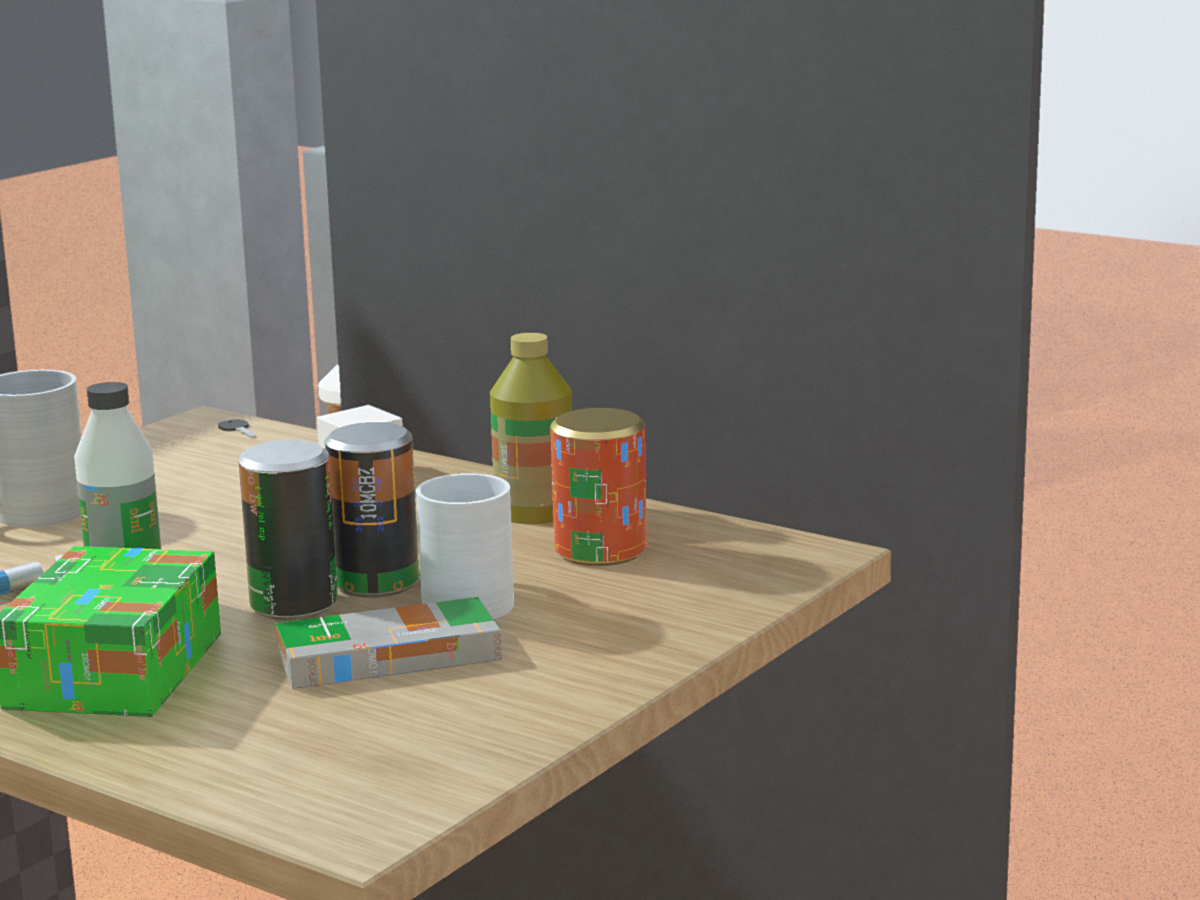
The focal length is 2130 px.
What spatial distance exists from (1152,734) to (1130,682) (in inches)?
6.90

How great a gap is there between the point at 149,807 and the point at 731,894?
0.986m

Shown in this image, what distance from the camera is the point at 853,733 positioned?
2023 millimetres

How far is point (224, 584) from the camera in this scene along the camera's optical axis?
1.650 metres

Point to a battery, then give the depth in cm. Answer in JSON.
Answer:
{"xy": [19, 577], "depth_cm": 163.8}

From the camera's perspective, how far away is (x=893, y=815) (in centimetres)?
202.2

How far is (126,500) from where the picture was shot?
157.2 centimetres

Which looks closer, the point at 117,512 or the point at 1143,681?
the point at 117,512

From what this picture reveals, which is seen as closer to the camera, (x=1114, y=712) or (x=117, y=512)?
(x=117, y=512)

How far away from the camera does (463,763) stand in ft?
4.415

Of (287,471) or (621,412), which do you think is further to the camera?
(621,412)

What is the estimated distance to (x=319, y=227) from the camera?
3.562 m

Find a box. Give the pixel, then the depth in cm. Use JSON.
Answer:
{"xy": [108, 631], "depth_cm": 140.6}

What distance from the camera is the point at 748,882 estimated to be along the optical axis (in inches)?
84.58

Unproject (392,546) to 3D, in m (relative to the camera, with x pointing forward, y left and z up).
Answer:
(1.605, 0.157, -0.073)

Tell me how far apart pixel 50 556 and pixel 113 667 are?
332 millimetres

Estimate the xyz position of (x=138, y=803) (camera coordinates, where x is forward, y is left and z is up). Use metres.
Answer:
(1.305, 0.283, -0.217)

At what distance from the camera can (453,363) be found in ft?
7.195

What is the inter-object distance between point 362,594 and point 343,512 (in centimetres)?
6.6
